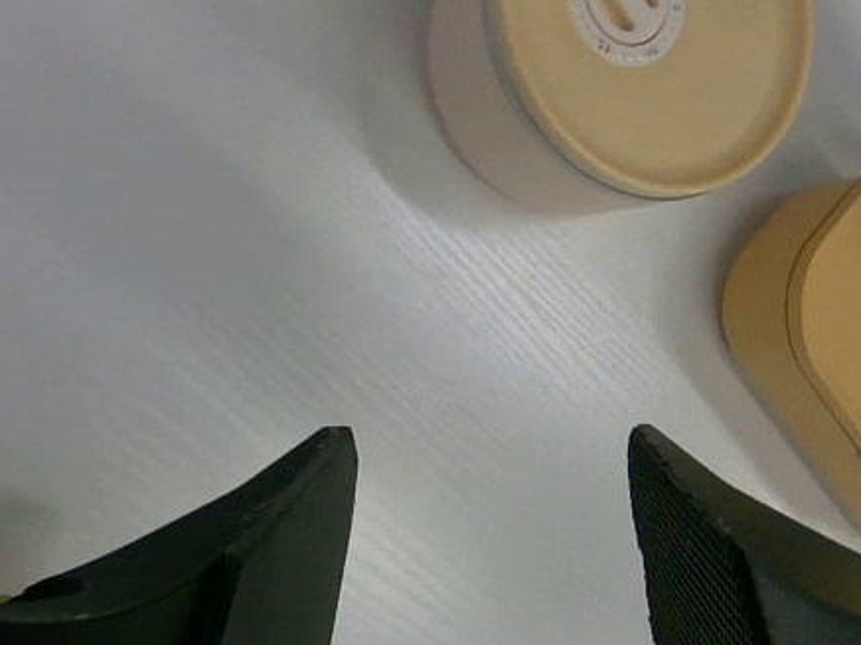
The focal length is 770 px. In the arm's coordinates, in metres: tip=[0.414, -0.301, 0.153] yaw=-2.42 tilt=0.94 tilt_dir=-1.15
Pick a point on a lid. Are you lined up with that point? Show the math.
Lid: at (652, 4)
Spot straight below the gripper: (346, 405)
Gap right in the picture: about 0.080 m
Gap up in the picture: about 0.126 m
Picture right, in the arm's axes = (cos(yaw), sin(yaw)) = (cos(-2.42), sin(-2.42)) = (-0.751, -0.661)
Picture up, in the arm's axes = (-sin(yaw), cos(yaw)) = (0.661, -0.751)
Move = gap right * picture right + gap up * picture up = 0.080 * (-0.751, -0.661) + 0.126 * (0.661, -0.751) = (0.023, -0.148) m
Target = tip + move = (0.414, -0.301) + (0.023, -0.148) = (0.437, -0.449) m
Distance to move = sqrt(0.023^2 + (-0.148)^2) = 0.150 m
Lined up (within 0.02 m)? 0.150 >= 0.02, so no
